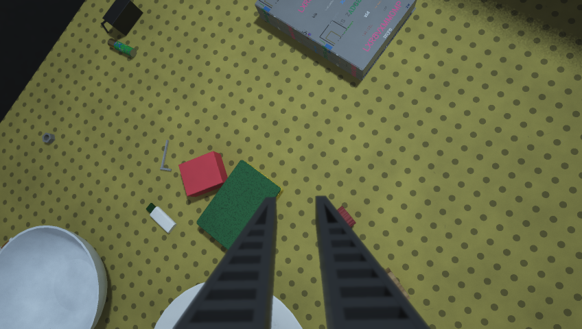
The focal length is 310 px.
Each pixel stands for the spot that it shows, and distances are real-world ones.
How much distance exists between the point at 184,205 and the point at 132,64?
25.7cm

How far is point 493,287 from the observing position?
383 mm

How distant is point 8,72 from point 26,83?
0.041 m

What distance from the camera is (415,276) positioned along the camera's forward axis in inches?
15.79

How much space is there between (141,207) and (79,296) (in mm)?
164

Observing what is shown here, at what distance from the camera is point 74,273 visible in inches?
19.19

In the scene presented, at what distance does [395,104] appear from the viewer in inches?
17.15

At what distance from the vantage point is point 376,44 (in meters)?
0.416

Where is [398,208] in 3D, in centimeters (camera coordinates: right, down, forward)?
(14.3, 5.8, 41.6)

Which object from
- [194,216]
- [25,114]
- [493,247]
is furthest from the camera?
[25,114]

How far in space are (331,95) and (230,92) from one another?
0.511ft

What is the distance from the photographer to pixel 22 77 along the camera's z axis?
2.168 ft

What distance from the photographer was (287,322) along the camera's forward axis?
0.404 m

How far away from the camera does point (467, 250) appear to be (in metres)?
0.394

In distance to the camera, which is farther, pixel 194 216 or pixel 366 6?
pixel 194 216

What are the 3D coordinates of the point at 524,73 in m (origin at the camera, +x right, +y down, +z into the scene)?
(0.306, -0.119, 0.410)

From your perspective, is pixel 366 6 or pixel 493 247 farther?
pixel 366 6
